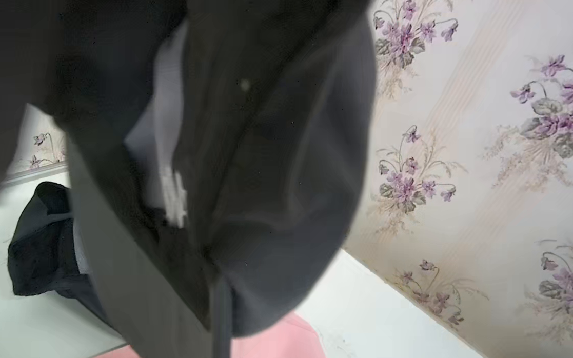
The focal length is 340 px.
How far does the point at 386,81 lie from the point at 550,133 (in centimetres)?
20.7

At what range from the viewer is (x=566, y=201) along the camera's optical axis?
502 mm

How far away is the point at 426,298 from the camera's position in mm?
627

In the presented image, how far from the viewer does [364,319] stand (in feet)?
1.608

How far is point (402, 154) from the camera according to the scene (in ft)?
1.937

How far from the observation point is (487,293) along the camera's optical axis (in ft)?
1.889

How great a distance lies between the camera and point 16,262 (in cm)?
30.5

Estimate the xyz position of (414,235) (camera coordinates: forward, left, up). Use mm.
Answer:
(612, -201, -87)

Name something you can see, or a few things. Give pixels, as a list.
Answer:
- thin strap (219, 318)

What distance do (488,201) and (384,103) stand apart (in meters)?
0.194

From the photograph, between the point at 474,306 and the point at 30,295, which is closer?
the point at 30,295

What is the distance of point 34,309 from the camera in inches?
12.88

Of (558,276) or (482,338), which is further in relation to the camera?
(482,338)

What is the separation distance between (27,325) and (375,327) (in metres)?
0.420

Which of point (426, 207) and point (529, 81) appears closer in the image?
point (529, 81)

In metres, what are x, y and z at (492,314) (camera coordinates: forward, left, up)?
(0.578, -0.298, -0.189)

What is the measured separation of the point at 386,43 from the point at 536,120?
0.212 metres

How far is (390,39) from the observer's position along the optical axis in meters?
0.559
